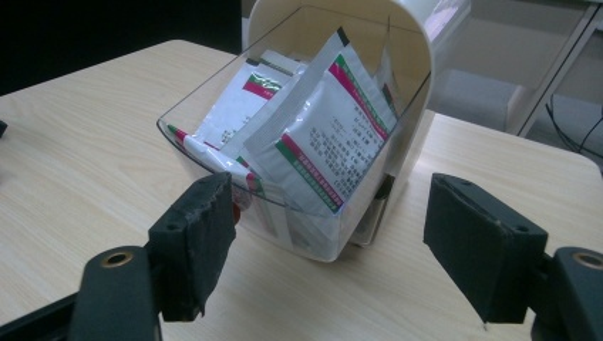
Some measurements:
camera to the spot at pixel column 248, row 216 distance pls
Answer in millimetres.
173 mm.
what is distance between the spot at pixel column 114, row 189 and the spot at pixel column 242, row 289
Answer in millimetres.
186 mm.
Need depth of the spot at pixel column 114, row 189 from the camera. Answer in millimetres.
330 mm.
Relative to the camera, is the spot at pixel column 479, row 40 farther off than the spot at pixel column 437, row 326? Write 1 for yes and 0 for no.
1
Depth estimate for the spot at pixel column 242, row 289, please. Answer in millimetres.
254 mm.
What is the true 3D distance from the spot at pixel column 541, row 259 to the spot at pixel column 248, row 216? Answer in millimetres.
134 mm.
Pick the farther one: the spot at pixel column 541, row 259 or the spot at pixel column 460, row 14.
The spot at pixel column 460, row 14.
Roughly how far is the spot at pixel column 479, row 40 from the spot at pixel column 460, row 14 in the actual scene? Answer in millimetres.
1303 mm.
